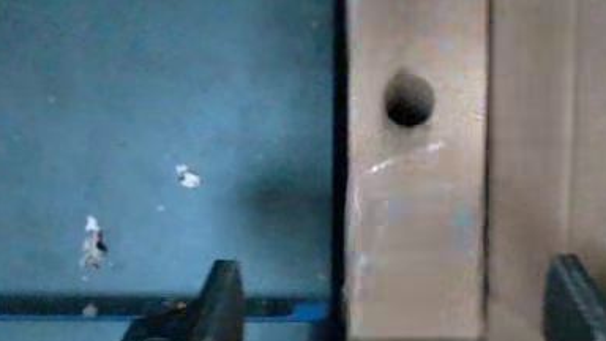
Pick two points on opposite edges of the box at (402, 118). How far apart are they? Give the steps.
Real span ~ 4.7 cm
Endpoints: (347, 118), (486, 118)
Apparent span = 486 - 347 = 139 px
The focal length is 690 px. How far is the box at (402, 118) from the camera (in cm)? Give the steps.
Depth = focal length * real span / apparent span = 690 * 4.7 / 139 = 23.3 cm
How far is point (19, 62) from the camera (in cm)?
27.1
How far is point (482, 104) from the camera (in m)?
0.23
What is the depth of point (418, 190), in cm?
23.9
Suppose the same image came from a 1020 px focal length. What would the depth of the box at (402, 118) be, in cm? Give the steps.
Depth = focal length * real span / apparent span = 1020 * 4.7 / 139 = 34.5 cm
